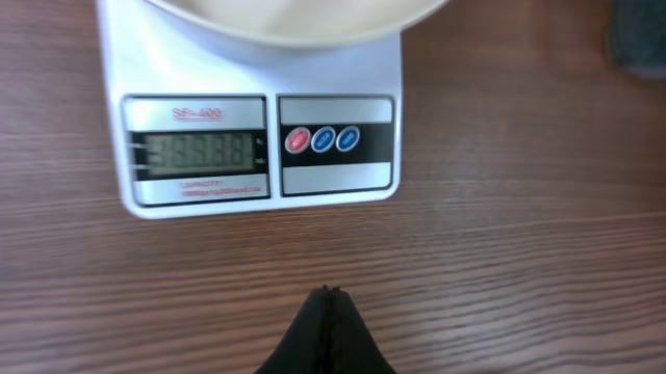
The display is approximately 20 millimeters in width.
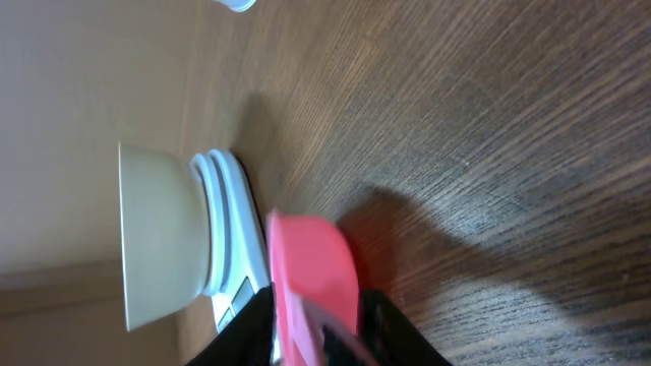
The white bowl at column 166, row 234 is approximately 64 millimeters in width.
